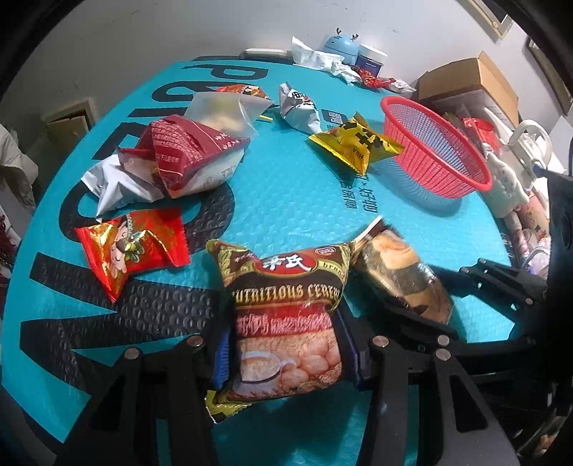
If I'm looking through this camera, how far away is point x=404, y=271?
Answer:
12.7 centimeters
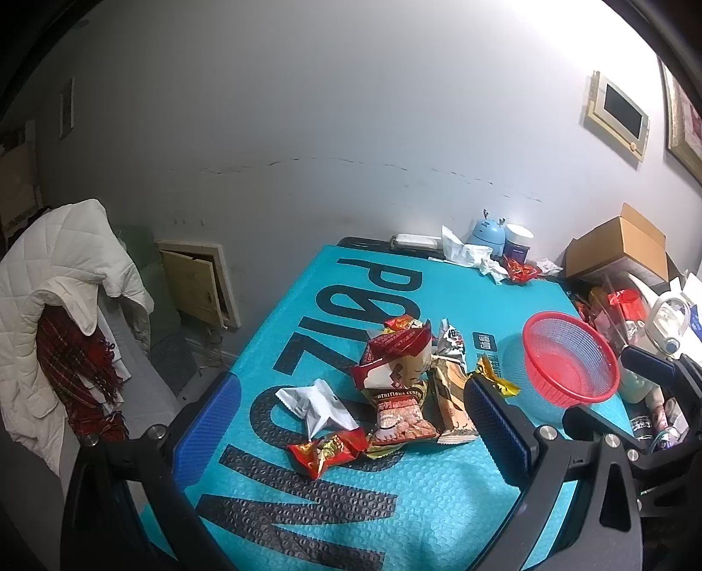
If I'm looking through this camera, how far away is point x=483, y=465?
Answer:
21.6 centimeters
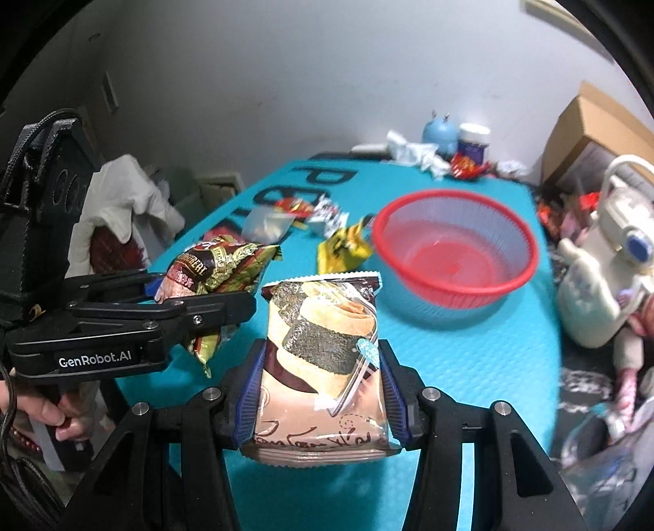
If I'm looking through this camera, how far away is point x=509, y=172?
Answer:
36.9 centimeters
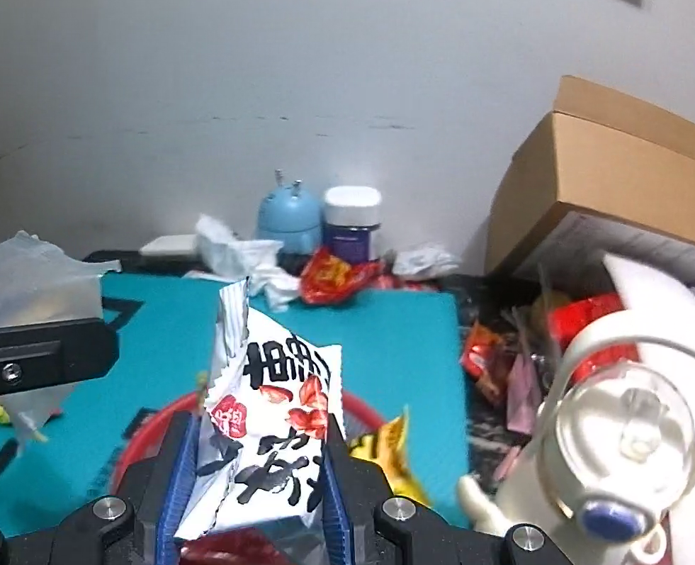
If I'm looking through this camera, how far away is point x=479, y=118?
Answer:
48.7 centimeters
